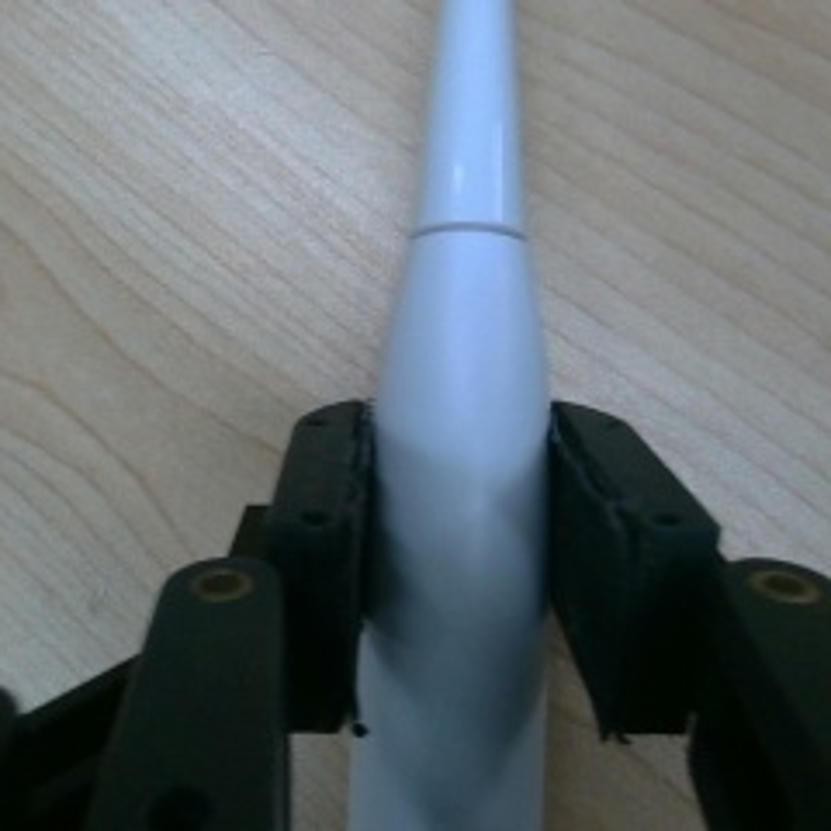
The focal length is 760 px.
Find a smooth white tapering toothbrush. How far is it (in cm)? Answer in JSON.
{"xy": [469, 347], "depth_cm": 8.7}
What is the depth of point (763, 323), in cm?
11.1
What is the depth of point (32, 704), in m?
0.114
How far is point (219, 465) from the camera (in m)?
0.115
